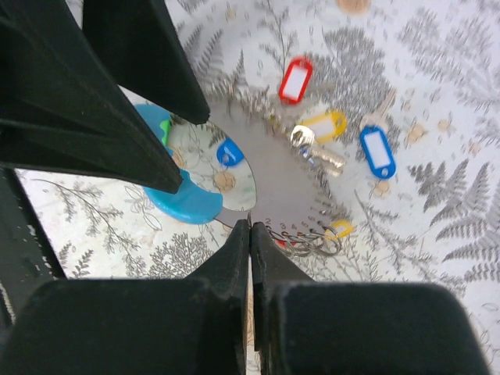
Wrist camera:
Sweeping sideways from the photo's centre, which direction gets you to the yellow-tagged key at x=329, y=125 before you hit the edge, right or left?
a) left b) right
b)
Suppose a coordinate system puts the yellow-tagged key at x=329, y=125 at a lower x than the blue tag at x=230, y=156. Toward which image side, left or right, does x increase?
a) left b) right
a)
